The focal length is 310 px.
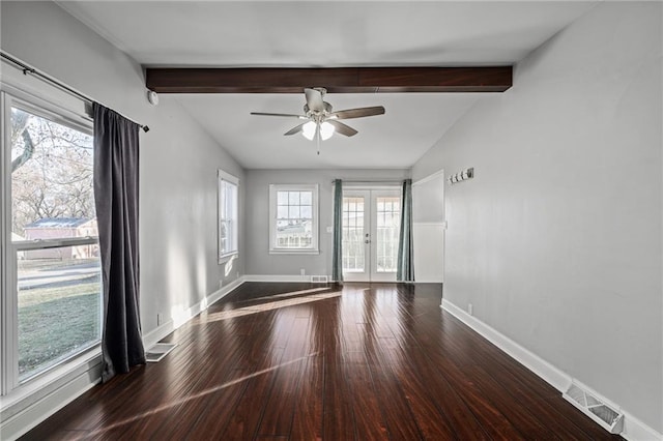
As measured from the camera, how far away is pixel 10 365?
1.78m

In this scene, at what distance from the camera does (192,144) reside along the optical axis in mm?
3969

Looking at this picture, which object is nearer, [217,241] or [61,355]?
[61,355]

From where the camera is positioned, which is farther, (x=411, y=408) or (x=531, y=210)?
(x=531, y=210)

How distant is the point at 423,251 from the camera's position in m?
6.65

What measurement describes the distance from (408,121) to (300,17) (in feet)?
7.51

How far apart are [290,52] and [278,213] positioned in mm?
4562

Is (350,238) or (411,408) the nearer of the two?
(411,408)

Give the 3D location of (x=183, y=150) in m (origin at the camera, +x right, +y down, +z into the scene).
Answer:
(-1.76, -0.83, 3.75)

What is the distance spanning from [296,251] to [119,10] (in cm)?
519

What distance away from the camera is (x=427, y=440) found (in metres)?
1.77

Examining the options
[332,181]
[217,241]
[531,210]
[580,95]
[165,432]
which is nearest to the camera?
[165,432]

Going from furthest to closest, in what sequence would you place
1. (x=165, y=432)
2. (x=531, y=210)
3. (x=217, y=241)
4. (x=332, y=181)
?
(x=332, y=181) > (x=217, y=241) > (x=531, y=210) > (x=165, y=432)

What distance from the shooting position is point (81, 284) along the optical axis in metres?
2.37

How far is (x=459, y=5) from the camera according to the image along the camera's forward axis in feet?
6.65

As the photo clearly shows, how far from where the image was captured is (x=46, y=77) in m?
1.93

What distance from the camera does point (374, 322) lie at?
391cm

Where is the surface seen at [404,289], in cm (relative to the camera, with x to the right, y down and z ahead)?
(140, 132, 604)

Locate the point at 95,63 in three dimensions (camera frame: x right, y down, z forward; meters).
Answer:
(-1.76, -1.17, 2.35)

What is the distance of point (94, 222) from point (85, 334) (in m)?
0.87

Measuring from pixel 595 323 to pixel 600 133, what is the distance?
1.23m

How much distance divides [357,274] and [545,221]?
464 cm

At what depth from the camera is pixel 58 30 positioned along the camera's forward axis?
2.02 metres
